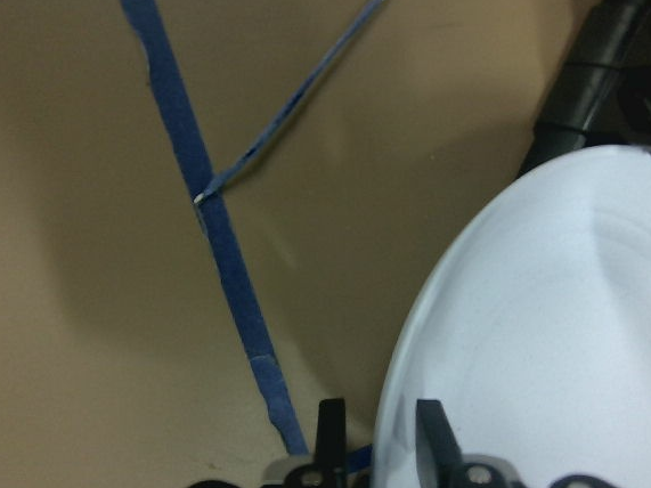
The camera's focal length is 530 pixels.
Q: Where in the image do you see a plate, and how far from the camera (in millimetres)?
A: (564, 346), 196 mm
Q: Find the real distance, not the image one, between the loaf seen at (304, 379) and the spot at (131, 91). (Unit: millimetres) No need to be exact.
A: not in the image
